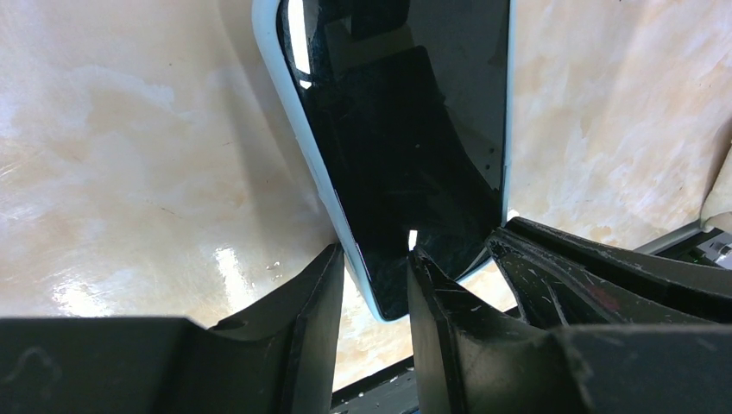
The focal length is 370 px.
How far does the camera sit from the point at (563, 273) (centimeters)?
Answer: About 13.5 centimeters.
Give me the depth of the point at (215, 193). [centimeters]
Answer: Approximately 11.4 centimeters.
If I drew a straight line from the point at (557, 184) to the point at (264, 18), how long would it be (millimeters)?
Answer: 171 millimeters or so.
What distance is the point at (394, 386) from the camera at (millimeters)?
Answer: It's 242 millimeters away.
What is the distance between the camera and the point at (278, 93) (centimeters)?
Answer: Maybe 10.6 centimeters.
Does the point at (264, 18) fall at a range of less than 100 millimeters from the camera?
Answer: yep
